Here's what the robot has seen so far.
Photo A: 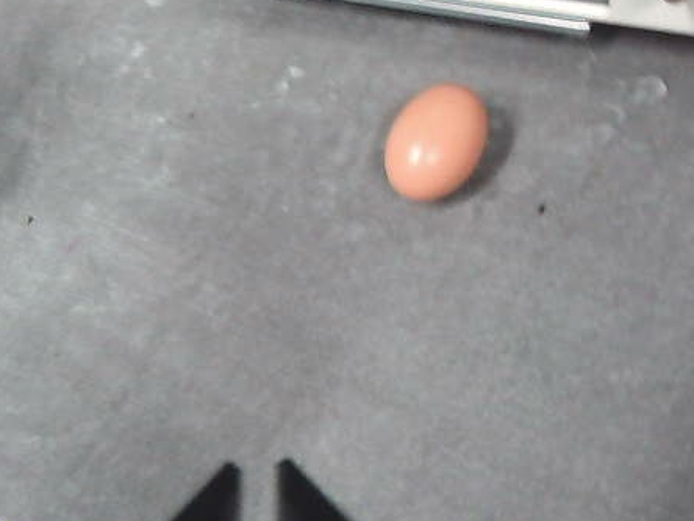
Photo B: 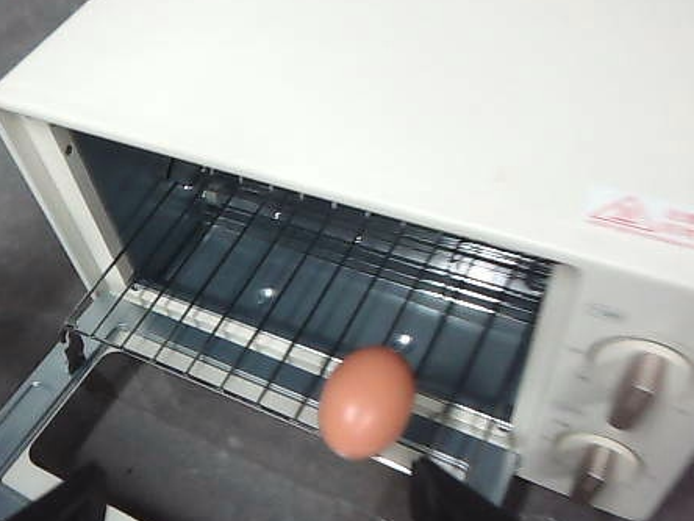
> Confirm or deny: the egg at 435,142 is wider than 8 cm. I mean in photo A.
No.
